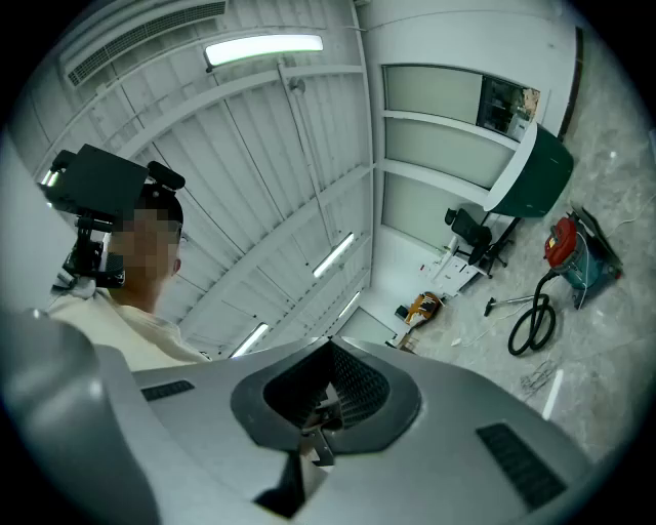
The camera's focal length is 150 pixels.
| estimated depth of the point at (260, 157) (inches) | 56.7 |
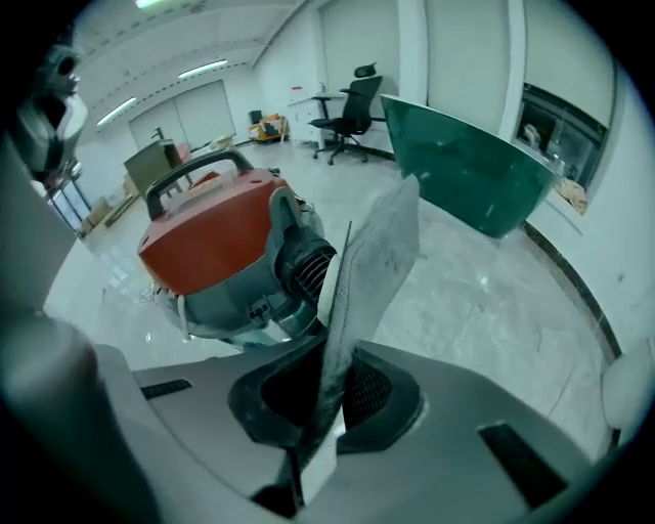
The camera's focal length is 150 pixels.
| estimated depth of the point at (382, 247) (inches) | 4.6 |
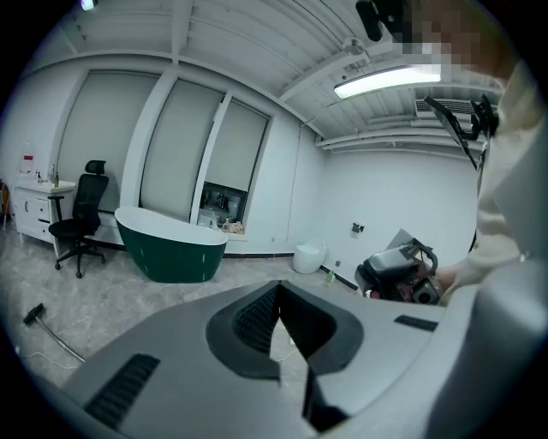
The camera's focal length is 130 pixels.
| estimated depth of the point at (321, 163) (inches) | 105.7 |
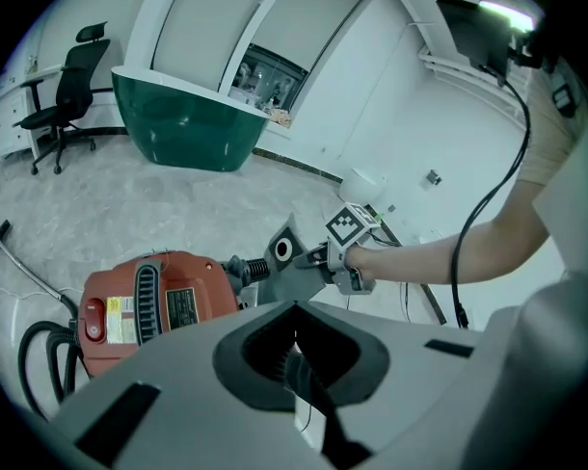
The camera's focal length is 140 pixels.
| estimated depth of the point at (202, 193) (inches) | 33.6 |
